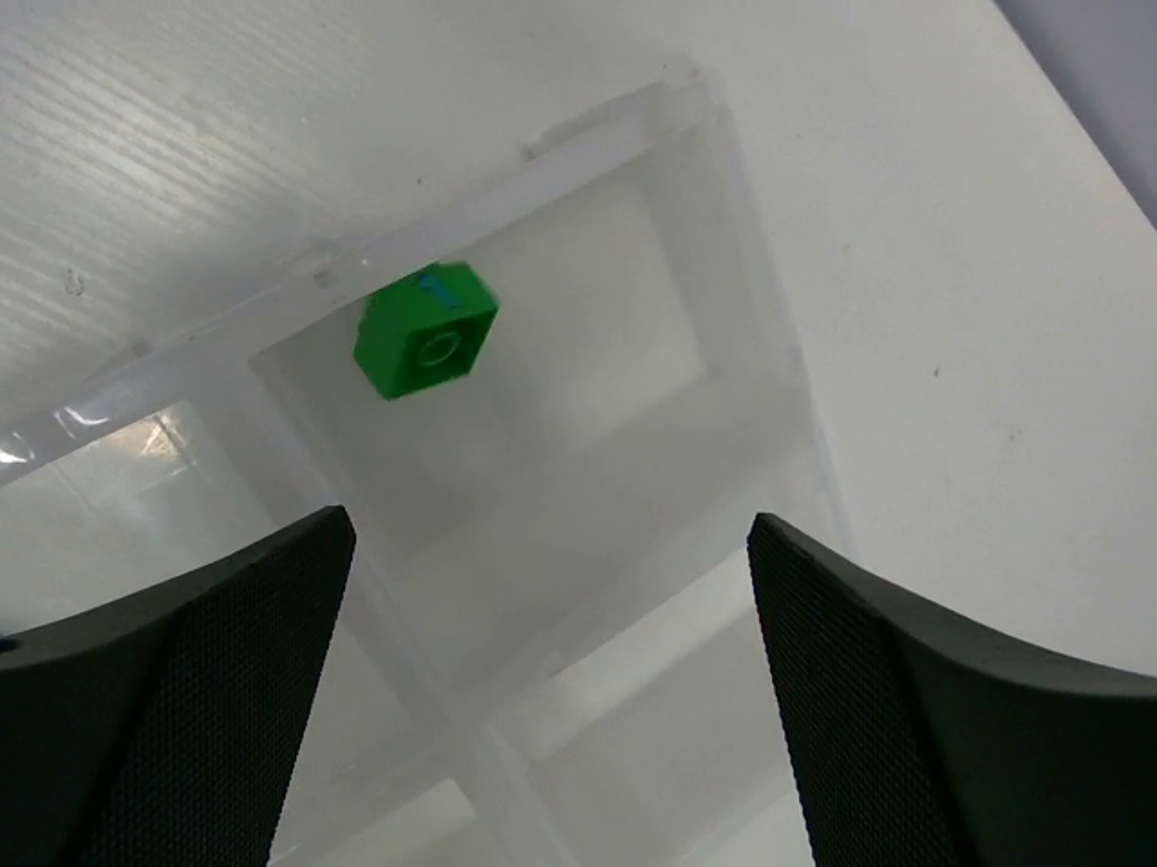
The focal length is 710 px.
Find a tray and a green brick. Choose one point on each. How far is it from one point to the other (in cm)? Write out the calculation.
Tray: at (769, 362), depth ≈ 30.5 cm
Green brick: at (425, 331), depth ≈ 21.6 cm
Difference across the image ≈ 12.9 cm
Depth difference = 30.5 − 21.6 = 8.9 cm
Total distance = √(difference across the image² + depth difference²) = √(12.9² + 8.9²) = 15.7 cm
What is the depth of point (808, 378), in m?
0.321
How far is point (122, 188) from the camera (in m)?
0.198
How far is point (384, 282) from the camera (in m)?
0.162
